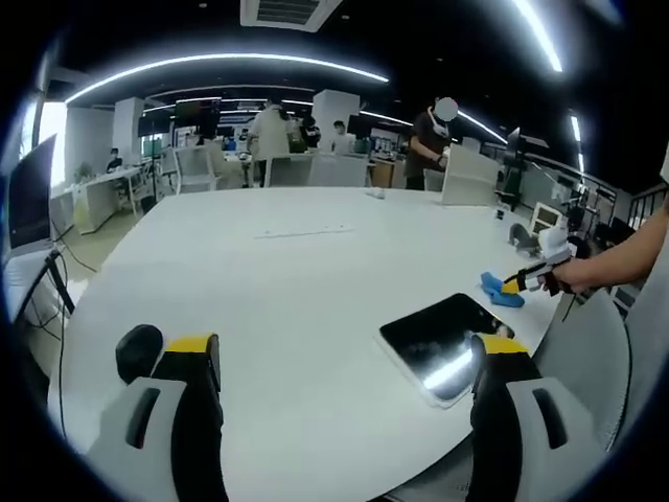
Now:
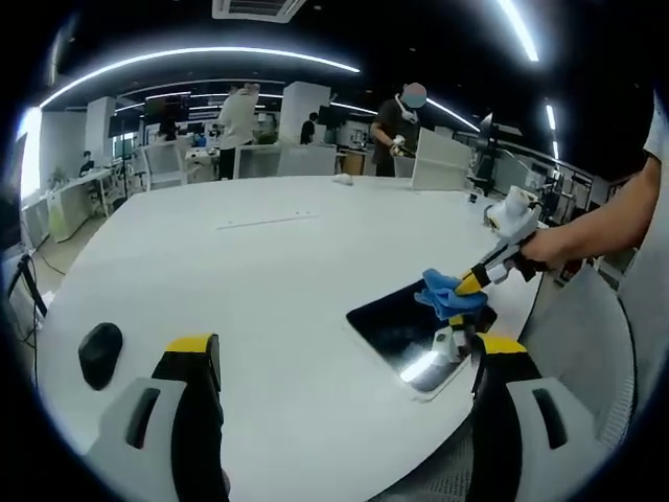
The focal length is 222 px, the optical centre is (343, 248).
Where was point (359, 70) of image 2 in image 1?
[387, 80]
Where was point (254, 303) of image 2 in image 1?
[293, 313]
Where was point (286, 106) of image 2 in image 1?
[316, 113]
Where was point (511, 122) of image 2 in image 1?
[538, 135]
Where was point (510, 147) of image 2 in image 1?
[537, 160]
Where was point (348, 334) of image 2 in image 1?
[380, 346]
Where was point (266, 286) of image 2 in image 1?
[304, 297]
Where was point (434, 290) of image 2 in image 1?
moved
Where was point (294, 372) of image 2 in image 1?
[330, 378]
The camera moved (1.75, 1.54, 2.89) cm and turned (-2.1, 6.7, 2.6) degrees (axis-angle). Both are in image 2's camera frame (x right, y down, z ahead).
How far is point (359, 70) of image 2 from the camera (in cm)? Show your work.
Match in image 1: (387, 80)
Lens distortion: too large to triangulate
Estimated depth ≈ 366.6 cm
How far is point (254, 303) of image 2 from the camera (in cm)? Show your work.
Match in image 1: (293, 313)
Lens distortion: too large to triangulate
Estimated depth ≈ 31.3 cm
